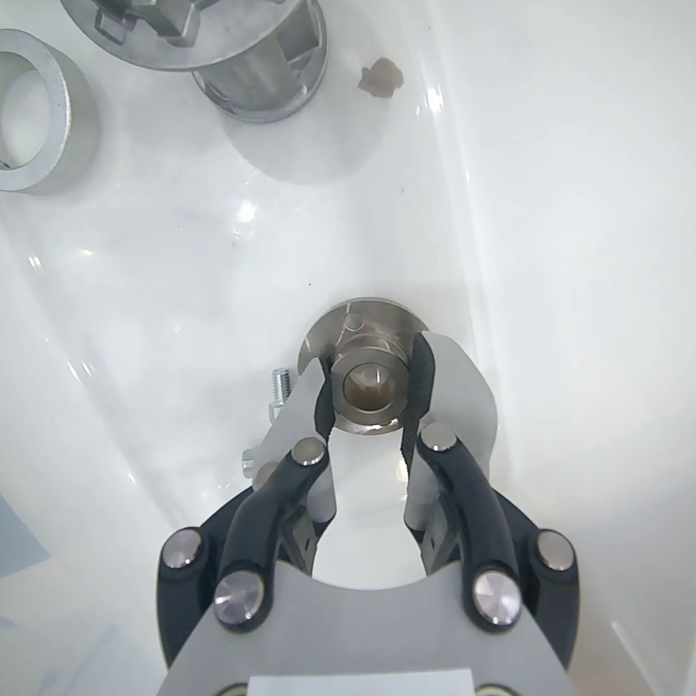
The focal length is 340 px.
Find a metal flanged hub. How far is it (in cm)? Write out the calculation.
Position in the image: (366, 336)
Edge pixels: (340, 428), (373, 298)
Apparent span = √((373 - 340)² + (428 - 298)²) = 134 px
True span ≈ 4.9 cm
Distance = focal length × true span / apparent span = 340 × 4.9 / 134 = 12.4 cm
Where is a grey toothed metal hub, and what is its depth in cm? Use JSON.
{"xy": [248, 31], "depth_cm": 6.6}
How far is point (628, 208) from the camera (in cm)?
12.5
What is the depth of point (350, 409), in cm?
12.0
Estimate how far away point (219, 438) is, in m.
0.15
